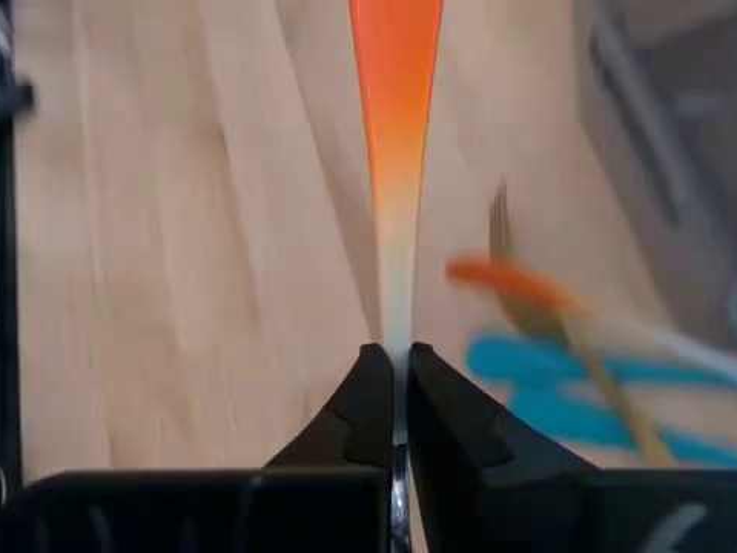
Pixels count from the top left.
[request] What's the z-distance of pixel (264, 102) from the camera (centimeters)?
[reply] Its depth is about 25.6 cm.
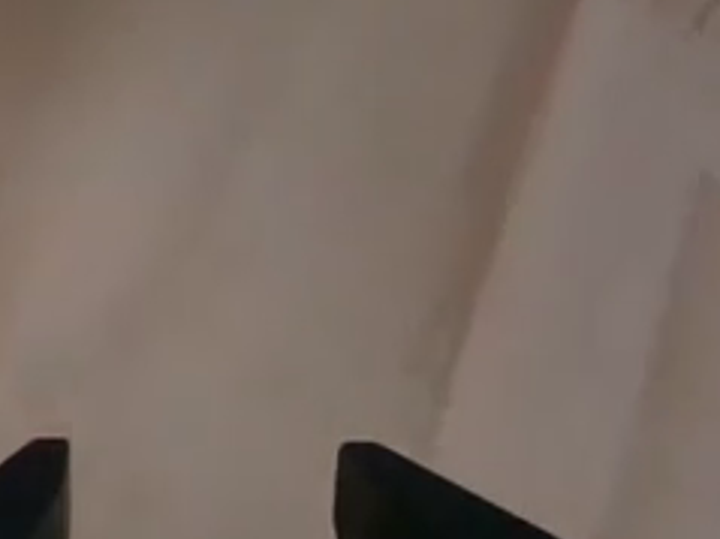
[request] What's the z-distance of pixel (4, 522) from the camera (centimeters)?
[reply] Its depth is about 7.6 cm.
